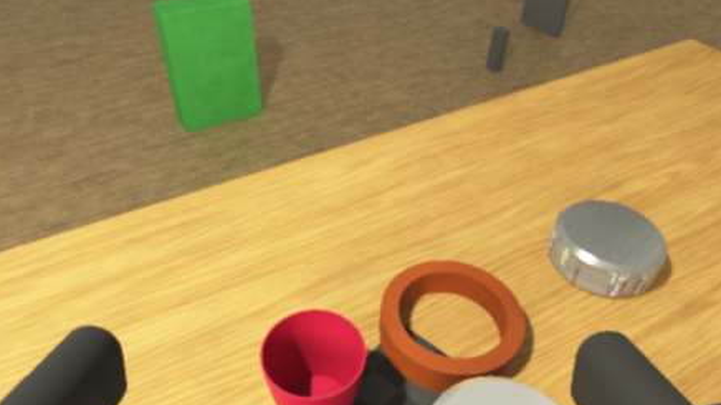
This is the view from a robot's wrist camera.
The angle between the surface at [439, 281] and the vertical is 0 degrees.
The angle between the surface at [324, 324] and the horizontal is 84 degrees.
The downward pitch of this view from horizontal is 40 degrees.
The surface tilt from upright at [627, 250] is 90 degrees.
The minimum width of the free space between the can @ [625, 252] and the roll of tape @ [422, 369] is 6.3 centimetres.
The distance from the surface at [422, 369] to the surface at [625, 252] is 18.9 centimetres.
